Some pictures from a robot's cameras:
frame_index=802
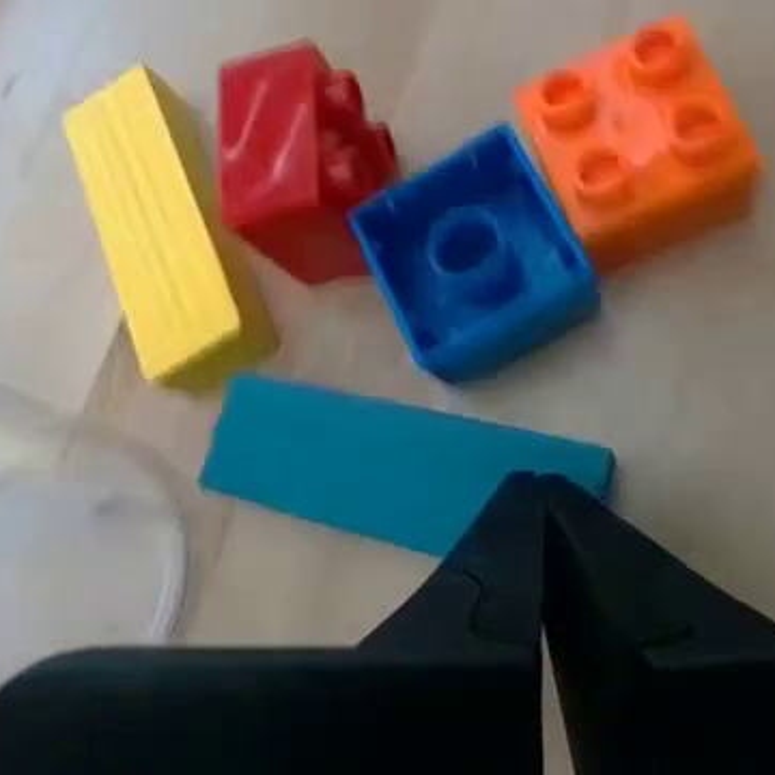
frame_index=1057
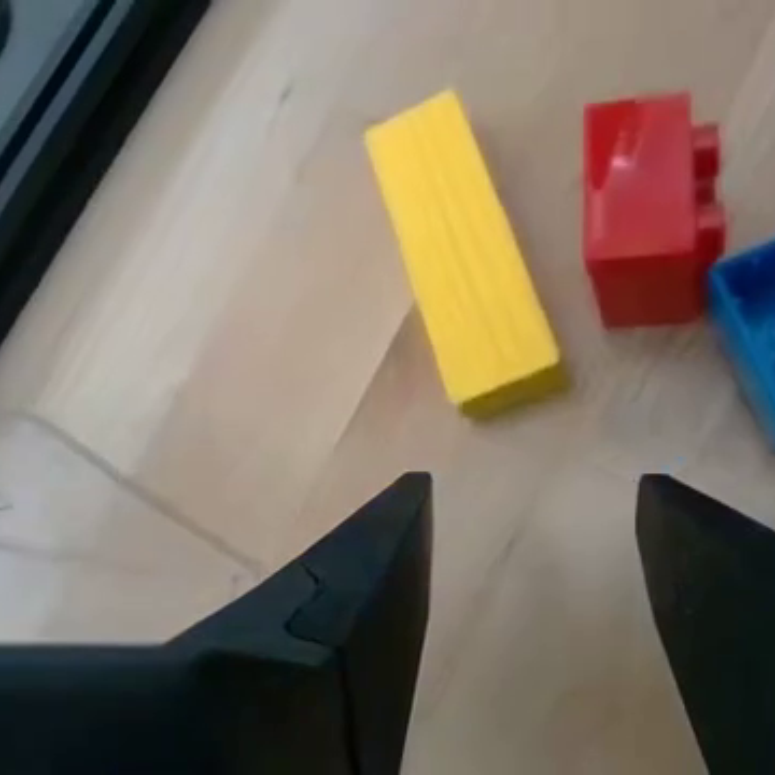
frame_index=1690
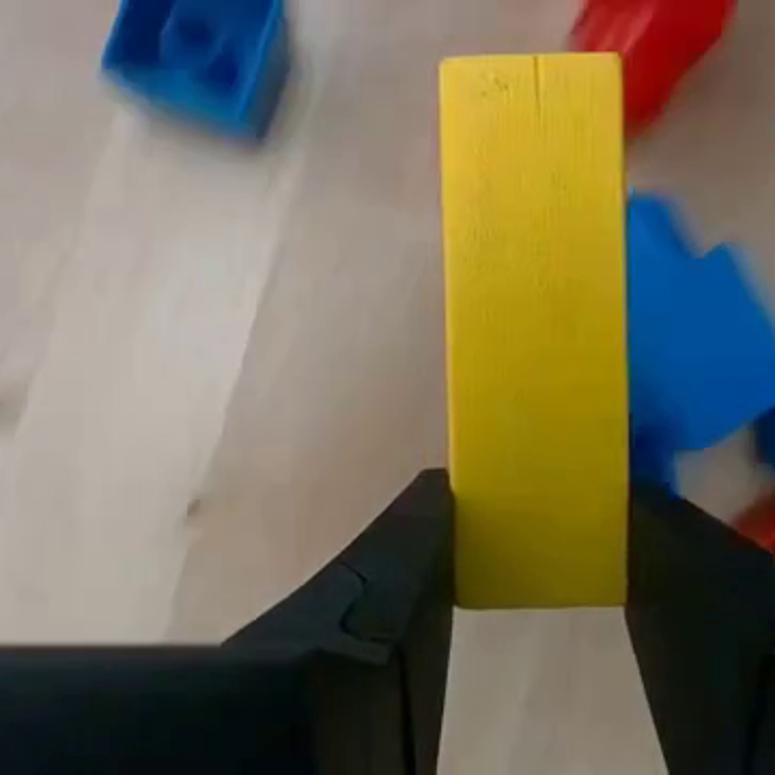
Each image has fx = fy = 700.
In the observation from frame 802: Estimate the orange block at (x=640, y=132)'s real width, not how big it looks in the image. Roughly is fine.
3 centimetres.

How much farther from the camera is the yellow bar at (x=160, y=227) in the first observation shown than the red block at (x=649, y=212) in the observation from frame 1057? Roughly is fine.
3 centimetres.

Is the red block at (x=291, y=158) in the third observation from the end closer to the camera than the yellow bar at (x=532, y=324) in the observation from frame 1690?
No.

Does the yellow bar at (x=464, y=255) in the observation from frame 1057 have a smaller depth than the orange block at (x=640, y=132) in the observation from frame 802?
No.

